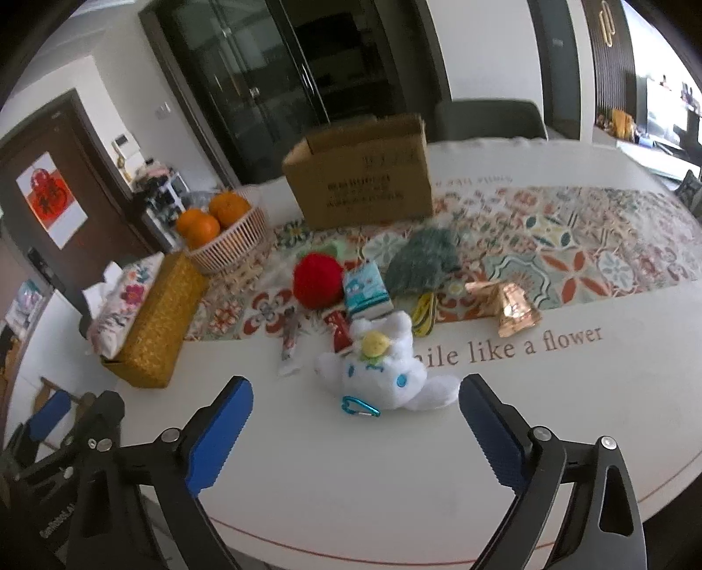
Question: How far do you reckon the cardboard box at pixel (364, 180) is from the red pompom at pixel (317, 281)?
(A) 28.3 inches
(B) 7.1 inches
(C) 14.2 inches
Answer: (B)

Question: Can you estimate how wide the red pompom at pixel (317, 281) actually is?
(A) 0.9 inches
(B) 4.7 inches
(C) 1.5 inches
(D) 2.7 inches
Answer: (D)

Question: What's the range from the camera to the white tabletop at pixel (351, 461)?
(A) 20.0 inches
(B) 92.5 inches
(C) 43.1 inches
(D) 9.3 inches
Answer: (D)

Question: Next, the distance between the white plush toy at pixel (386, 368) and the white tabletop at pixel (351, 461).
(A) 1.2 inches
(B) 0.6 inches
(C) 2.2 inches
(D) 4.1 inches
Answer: (D)

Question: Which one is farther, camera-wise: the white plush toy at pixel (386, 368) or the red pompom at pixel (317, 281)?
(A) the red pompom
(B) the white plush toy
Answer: (A)

